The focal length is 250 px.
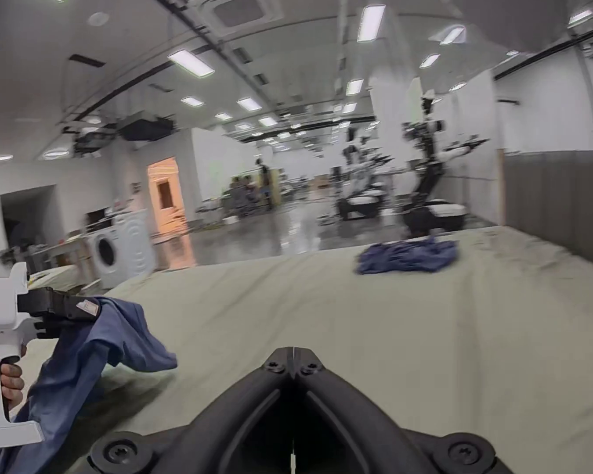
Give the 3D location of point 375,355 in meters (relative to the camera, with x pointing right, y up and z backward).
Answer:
(0.140, -0.206, -0.392)

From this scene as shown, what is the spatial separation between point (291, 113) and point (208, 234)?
515.9cm

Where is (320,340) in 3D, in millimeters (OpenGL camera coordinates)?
(48, -206, -467)

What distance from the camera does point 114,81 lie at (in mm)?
4539

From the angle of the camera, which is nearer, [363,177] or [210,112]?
[363,177]

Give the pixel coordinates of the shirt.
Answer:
(86, 368)

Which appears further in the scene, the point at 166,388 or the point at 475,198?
the point at 475,198

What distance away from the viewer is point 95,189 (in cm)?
602.6

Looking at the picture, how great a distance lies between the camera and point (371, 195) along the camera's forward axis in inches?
171.47

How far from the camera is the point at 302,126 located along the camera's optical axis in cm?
783.8

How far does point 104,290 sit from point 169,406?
315.2cm

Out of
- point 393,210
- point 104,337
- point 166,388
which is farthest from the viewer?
point 393,210

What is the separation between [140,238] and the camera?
2.71m

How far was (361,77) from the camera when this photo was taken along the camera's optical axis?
641.9 centimetres

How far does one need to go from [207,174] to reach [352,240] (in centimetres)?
576.0

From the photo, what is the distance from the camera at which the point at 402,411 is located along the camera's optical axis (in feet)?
0.87

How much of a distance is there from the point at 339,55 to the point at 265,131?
3.53 metres

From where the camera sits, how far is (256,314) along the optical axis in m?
0.61
